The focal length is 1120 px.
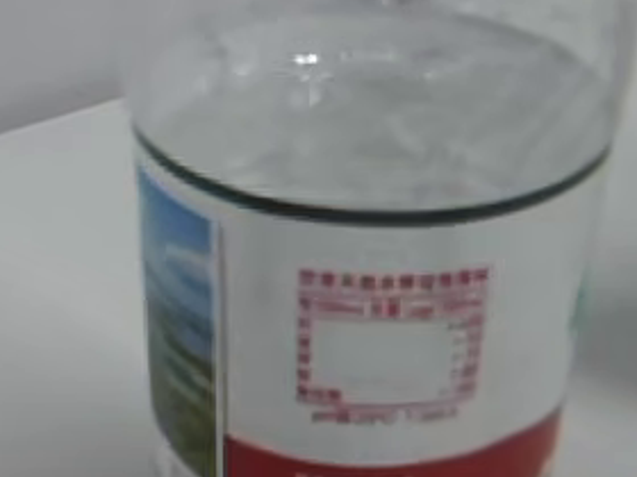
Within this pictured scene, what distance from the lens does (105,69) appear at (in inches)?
17.91

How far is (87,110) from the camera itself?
0.446m

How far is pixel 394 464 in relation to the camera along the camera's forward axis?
0.135m

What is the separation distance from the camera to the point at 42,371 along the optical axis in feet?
0.952

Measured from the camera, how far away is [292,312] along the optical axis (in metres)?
0.126

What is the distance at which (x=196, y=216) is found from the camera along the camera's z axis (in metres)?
0.130

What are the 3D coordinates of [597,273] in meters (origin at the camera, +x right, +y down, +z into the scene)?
(0.084, 0.011, 0.341)

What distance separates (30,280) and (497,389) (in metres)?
0.223

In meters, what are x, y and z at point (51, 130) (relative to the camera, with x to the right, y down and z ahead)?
(-0.101, -0.041, 0.422)

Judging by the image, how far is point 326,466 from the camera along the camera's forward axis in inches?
5.32

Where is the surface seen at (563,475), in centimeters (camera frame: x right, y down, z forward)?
(5.7, 5.5, 26.0)

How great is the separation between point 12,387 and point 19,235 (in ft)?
0.270

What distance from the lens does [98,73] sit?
0.454 metres

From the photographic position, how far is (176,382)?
0.145 meters

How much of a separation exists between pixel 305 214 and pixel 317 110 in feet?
0.037
